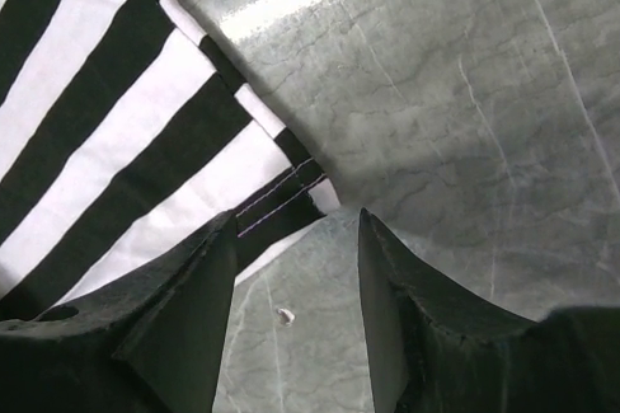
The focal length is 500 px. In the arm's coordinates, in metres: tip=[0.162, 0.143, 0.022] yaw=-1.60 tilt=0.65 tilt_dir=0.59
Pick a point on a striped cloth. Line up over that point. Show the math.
Striped cloth: pixel (79, 128)
Spot straight below the gripper: (316, 207)
Gap right in the image ~ -0.098 m
Gap up in the image ~ 0.015 m
Image right, in the arm's axes = (cos(yaw), sin(yaw)) = (cos(-1.60), sin(-1.60)) = (-0.029, -1.000)
Image up, in the arm's axes = (-sin(yaw), cos(yaw)) = (1.000, -0.029)
Move = gap right * image right + gap up * image up = -0.098 * (-0.029, -1.000) + 0.015 * (1.000, -0.029) = (0.018, 0.098) m
New position = tip + move = (0.162, 0.143) + (0.018, 0.098) = (0.180, 0.241) m
Distance to move = sqrt(0.018**2 + 0.098**2) = 0.100 m
Lined up before moving (within 0.02 m)? 0.100 >= 0.02, so no
